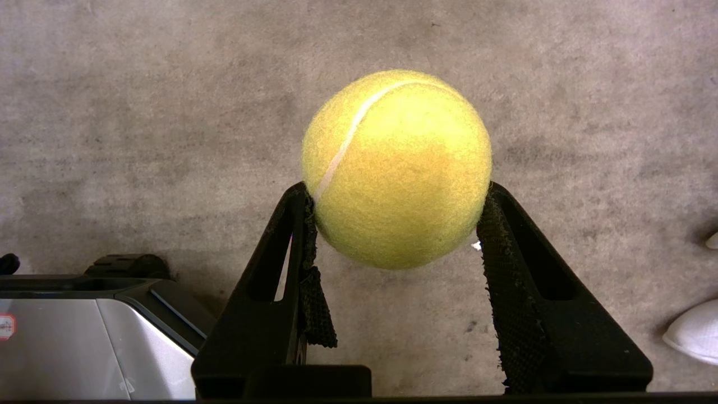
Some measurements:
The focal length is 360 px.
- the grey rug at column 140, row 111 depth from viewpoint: 21.7 inches
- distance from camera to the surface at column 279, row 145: 21.8 inches
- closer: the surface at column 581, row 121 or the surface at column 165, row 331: the surface at column 165, row 331
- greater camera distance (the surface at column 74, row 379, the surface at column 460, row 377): the surface at column 460, row 377
